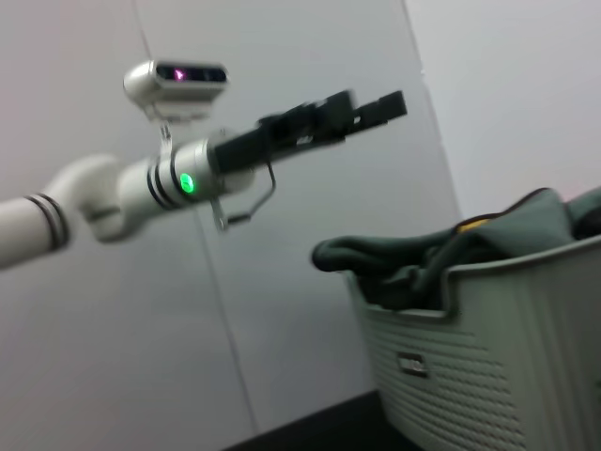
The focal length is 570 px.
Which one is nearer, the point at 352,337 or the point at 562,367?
the point at 562,367

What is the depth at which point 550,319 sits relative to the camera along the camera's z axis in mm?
376

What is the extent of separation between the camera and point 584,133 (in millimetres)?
619

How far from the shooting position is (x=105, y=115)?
0.743 m

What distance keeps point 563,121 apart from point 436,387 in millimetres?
339

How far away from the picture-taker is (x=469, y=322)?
42.9 cm

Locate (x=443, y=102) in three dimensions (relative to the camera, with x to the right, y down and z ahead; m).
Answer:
(0.203, -0.184, 0.845)

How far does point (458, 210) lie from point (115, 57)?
0.539 m

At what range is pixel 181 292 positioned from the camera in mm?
753

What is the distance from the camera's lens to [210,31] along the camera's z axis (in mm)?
798

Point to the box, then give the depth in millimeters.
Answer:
(488, 357), 423 millimeters

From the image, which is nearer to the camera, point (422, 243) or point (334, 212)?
point (422, 243)

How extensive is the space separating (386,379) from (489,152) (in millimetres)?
350

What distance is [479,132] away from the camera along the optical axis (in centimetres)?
78.6

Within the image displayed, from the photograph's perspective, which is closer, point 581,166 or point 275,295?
point 581,166

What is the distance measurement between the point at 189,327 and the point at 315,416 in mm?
210

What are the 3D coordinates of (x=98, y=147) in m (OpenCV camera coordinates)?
(-0.268, -0.101, 0.736)

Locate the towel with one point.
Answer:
(441, 248)

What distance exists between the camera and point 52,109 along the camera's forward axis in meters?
0.724
